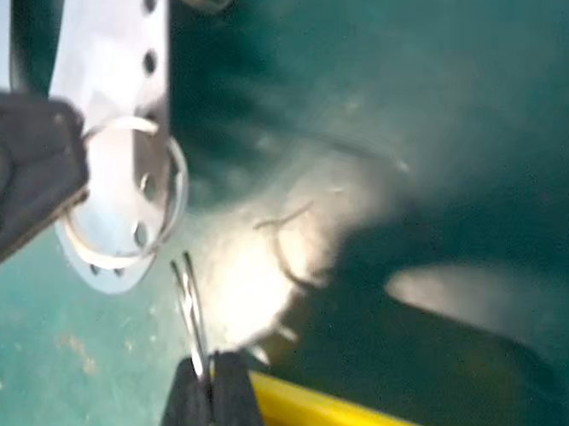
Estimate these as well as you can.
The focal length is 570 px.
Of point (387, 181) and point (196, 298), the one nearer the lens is point (387, 181).
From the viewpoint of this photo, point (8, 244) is 3.6 inches away.
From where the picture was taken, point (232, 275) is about 5.0 inches away.
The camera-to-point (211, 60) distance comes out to 4.6 inches.
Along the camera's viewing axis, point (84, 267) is 5.8 inches out.
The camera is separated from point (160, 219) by 4.5 inches.
